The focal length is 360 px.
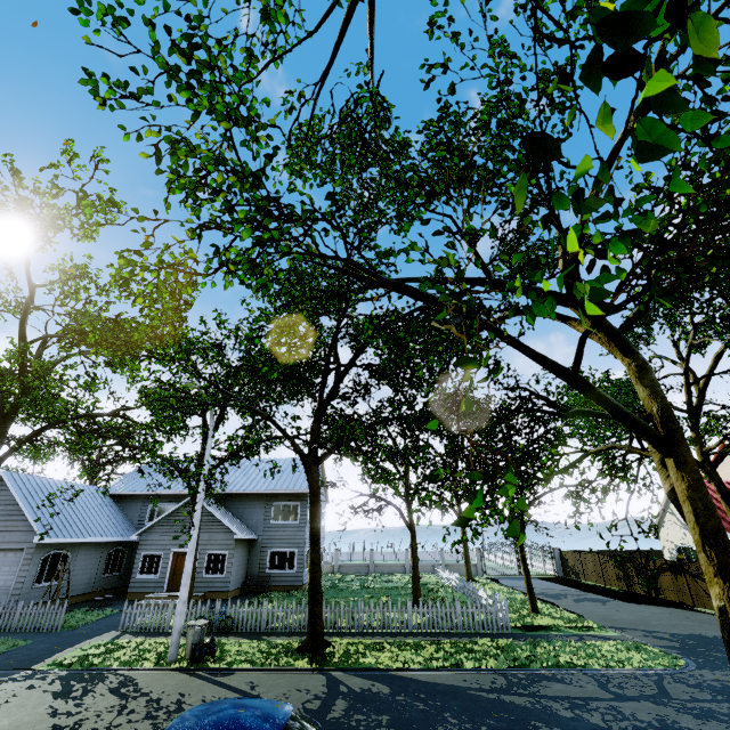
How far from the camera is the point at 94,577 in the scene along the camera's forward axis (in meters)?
21.8

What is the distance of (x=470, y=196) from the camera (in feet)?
20.0

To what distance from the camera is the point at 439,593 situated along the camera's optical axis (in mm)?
21781

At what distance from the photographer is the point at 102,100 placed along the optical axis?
142 inches

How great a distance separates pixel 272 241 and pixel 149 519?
97.8ft

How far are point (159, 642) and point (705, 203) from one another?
61.7 ft

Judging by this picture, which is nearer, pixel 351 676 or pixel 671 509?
pixel 351 676

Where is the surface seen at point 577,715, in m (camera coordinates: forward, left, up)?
(8.08, -4.71, -7.76)

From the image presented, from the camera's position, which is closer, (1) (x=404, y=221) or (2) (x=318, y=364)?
(1) (x=404, y=221)

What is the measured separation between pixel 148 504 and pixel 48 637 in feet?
41.5

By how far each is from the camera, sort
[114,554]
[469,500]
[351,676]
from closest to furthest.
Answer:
1. [469,500]
2. [351,676]
3. [114,554]

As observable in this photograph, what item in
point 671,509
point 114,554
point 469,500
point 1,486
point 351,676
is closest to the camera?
point 469,500

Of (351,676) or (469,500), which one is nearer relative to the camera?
(469,500)

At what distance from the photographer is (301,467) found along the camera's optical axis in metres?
30.1

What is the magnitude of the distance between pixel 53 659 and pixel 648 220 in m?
18.6

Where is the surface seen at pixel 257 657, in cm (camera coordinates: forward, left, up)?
(1198, 354, -960)

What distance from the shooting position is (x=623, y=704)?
8602mm

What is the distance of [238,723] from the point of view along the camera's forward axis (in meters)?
4.72

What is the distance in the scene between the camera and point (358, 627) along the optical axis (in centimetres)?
1484

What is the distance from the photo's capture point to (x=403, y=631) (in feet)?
48.4

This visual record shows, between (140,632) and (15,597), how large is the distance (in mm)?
7808

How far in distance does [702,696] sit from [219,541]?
22151 millimetres

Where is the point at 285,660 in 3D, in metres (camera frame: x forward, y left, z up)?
(11.43, 2.48, -9.27)
